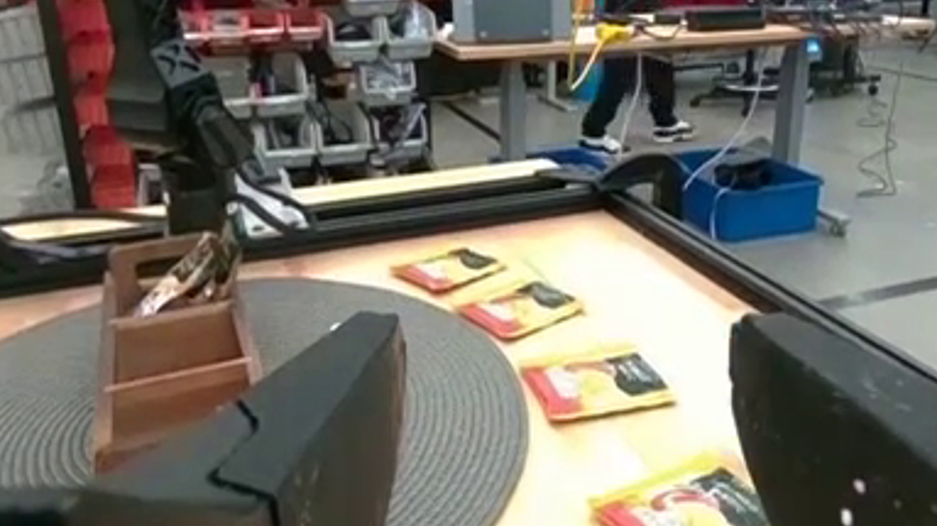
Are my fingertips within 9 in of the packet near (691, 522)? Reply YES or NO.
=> NO
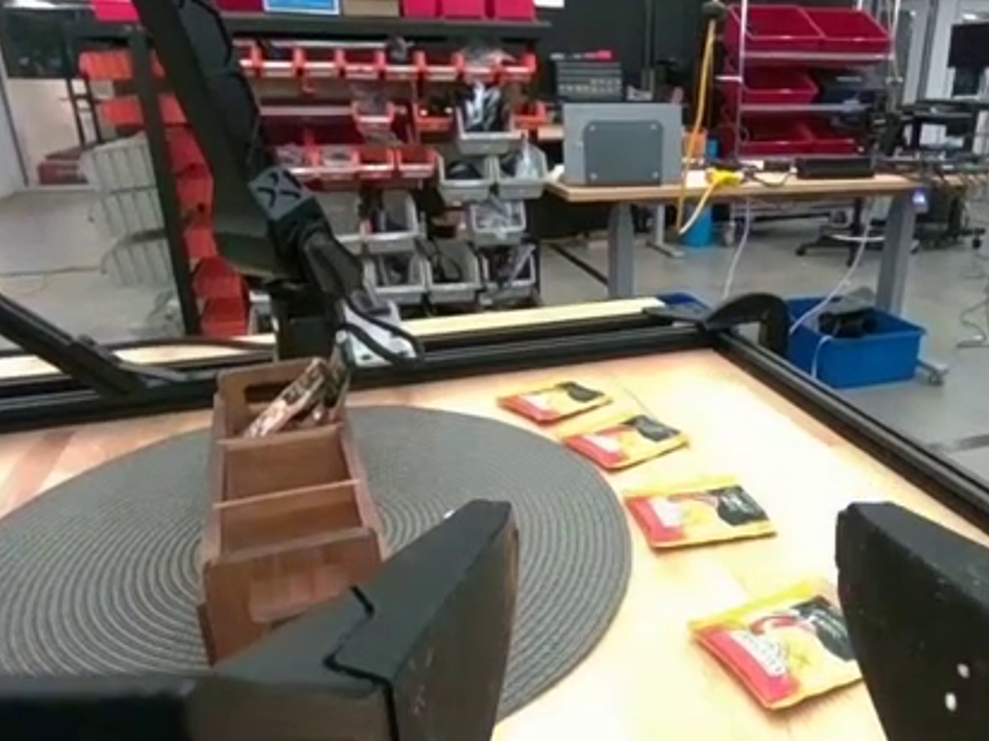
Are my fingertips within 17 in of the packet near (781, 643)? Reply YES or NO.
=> YES
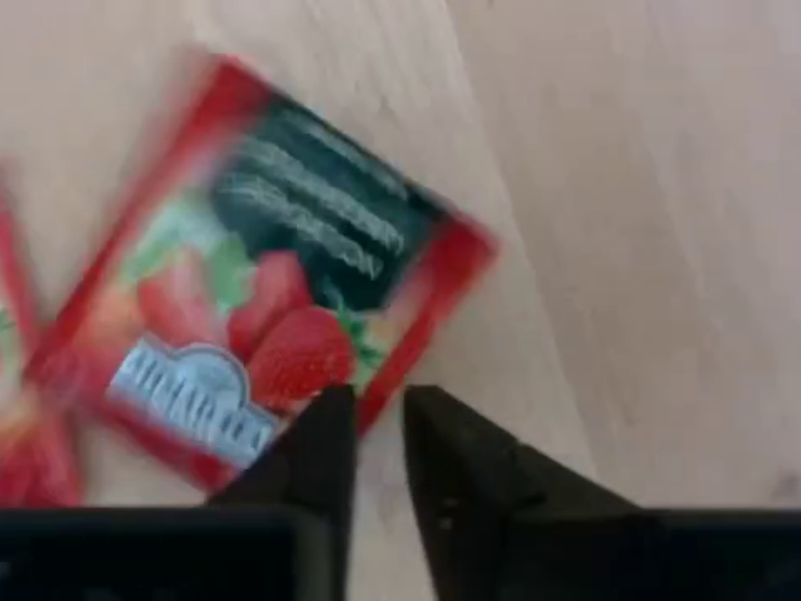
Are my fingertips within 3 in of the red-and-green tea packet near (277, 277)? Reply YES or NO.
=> YES
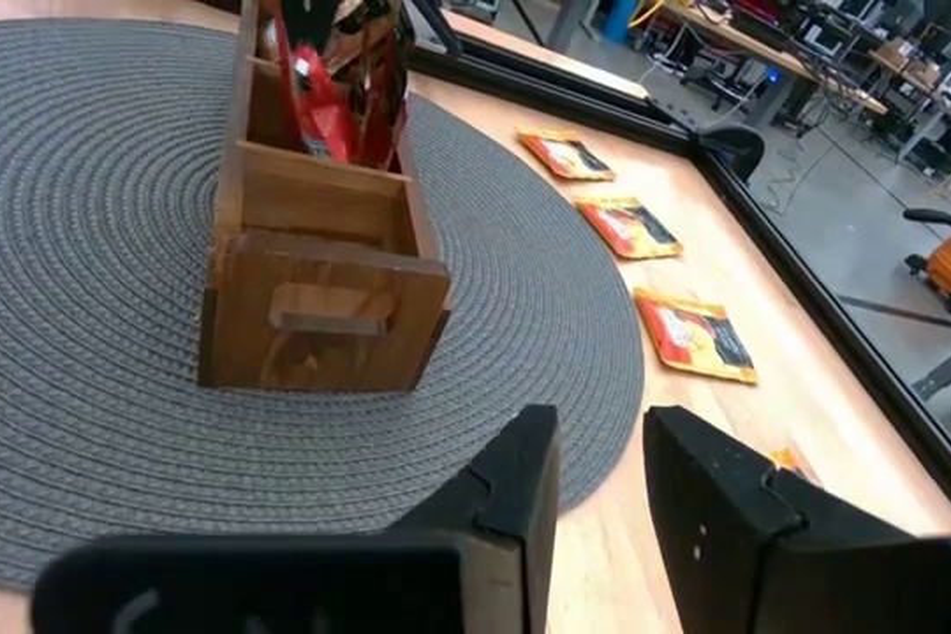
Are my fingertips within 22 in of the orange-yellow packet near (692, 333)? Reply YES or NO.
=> YES
